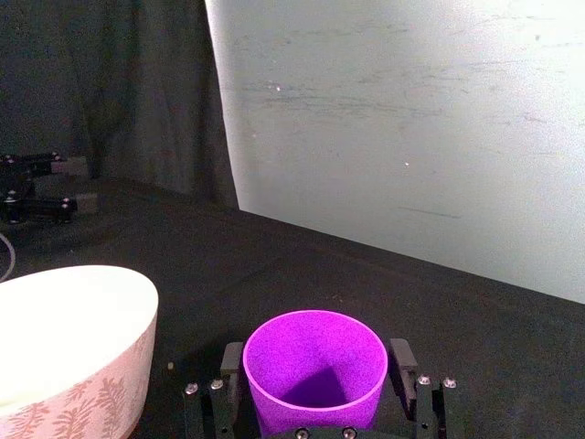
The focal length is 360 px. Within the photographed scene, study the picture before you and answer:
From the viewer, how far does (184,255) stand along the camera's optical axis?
444 mm

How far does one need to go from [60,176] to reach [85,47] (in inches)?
10.89

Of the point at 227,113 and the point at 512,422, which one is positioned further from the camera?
the point at 227,113

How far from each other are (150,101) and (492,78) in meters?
0.72

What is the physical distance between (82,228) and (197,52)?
50.1 cm

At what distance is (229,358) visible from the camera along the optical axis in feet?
0.48

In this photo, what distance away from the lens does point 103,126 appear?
812 mm

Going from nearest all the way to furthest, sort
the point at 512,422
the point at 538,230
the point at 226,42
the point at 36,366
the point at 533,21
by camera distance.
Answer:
the point at 512,422
the point at 36,366
the point at 533,21
the point at 538,230
the point at 226,42

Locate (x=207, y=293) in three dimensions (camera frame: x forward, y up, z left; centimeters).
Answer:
(36.5, -7.4, 8.5)

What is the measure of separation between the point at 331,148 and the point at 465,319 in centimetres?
53.4

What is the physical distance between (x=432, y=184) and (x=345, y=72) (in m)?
0.28

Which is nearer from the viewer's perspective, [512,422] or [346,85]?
[512,422]

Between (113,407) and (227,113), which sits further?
(227,113)

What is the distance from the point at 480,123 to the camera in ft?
1.94

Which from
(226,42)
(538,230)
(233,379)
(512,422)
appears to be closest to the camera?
(233,379)

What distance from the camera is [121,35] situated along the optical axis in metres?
0.78

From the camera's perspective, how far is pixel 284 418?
0.412ft

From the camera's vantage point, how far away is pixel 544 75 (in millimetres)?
520

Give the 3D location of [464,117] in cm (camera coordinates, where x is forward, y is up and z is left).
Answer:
(60.1, 17.3, -29.1)

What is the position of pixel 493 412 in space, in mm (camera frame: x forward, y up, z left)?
(228, -123, -129)

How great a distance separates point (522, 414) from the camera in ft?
0.74

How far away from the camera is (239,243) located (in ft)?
1.53

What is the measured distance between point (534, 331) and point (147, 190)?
0.66 m
